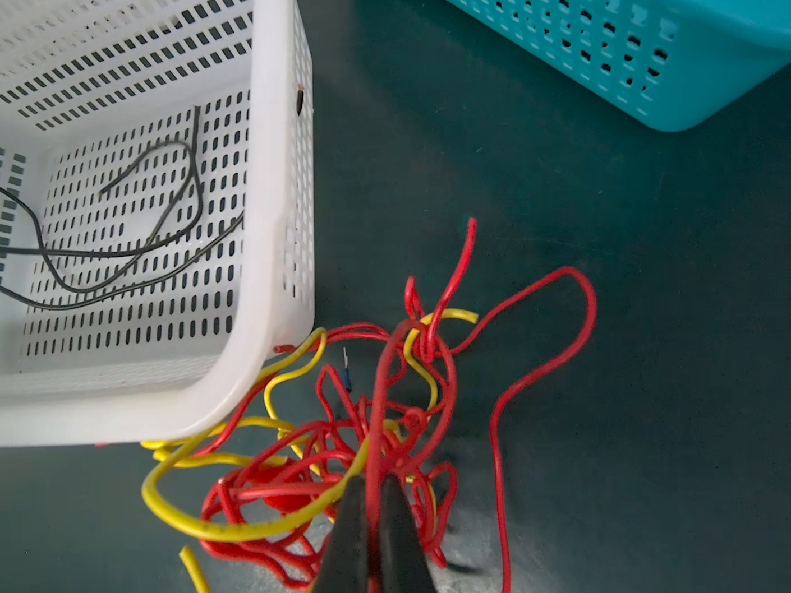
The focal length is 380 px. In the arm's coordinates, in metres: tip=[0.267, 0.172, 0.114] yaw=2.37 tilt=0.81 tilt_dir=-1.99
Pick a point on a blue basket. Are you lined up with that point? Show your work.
Blue basket: at (670, 32)
Spot straight below the gripper: (439, 452)
Error right in the picture ≈ 0.101 m
Error up in the picture ≈ 0.144 m
Picture right, in the arm's axes = (cos(yaw), sin(yaw)) = (cos(2.37), sin(2.37)) = (-0.717, 0.697)
Picture up, in the arm's axes = (-sin(yaw), cos(yaw)) = (-0.697, -0.717)
Move = error right × picture right + error up × picture up = 0.101 × (-0.717, 0.697) + 0.144 × (-0.697, -0.717) = (-0.173, -0.033) m
Target = tip + move = (0.267, 0.172) + (-0.173, -0.033) = (0.094, 0.139) m
Length of the move = √((-0.173)² + (-0.033)²) = 0.176 m
Lined up (within 0.02 m)? 0.176 ≥ 0.02, so no
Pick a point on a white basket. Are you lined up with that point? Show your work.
White basket: at (53, 65)
Spot straight below the gripper: (439, 452)
Error right in the picture ≈ -0.267 m
Error up in the picture ≈ 0.247 m
Picture right, in the arm's axes = (cos(yaw), sin(yaw)) = (cos(2.37), sin(2.37)) = (-0.717, 0.697)
Picture up, in the arm's axes = (-sin(yaw), cos(yaw)) = (-0.697, -0.717)
Move = error right × picture right + error up × picture up = -0.267 × (-0.717, 0.697) + 0.247 × (-0.697, -0.717) = (0.019, -0.363) m
Target = tip + move = (0.267, 0.172) + (0.019, -0.363) = (0.286, -0.191) m
Length of the move = √(0.019² + (-0.363)²) = 0.363 m
Lined up (within 0.02 m)? 0.363 ≥ 0.02, so no
